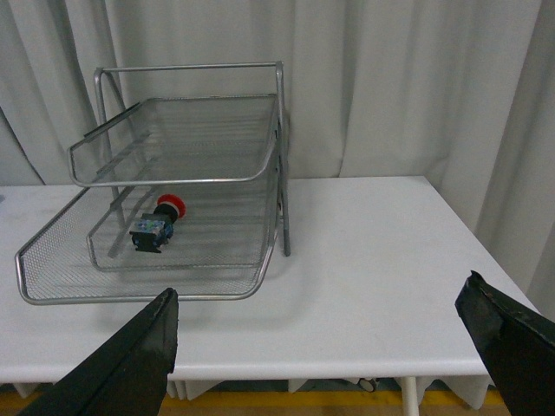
- the button at <158, 224> depth value: 400 mm
- gripper lateral delta to the button at <158, 224>: Left: 148 mm
